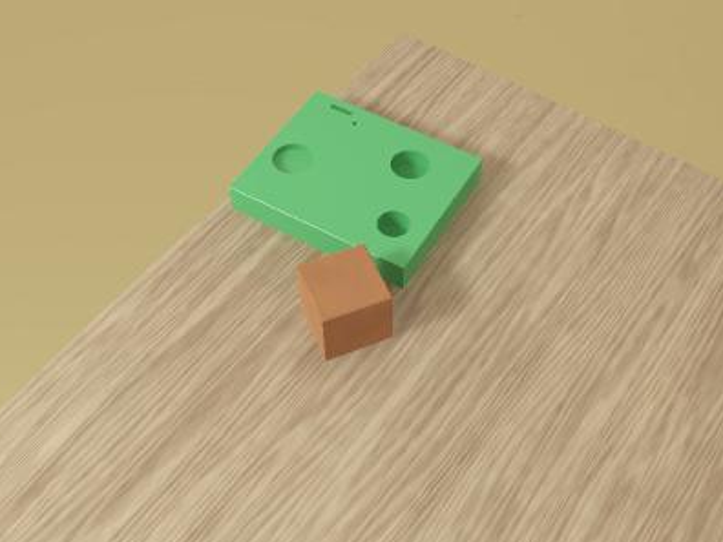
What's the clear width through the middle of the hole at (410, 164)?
1.4 inches.

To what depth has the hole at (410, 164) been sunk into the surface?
0.7 inches.

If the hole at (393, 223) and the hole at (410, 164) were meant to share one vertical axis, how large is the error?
2.8 inches.

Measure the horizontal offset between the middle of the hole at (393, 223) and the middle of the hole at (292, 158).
4.7 inches.

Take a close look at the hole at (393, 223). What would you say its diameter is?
1.1 inches.

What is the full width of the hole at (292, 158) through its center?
1.5 inches.

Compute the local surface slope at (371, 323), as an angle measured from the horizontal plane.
90°.

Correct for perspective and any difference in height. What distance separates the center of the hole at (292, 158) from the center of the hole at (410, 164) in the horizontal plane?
4.2 inches.

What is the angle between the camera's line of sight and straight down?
37°.

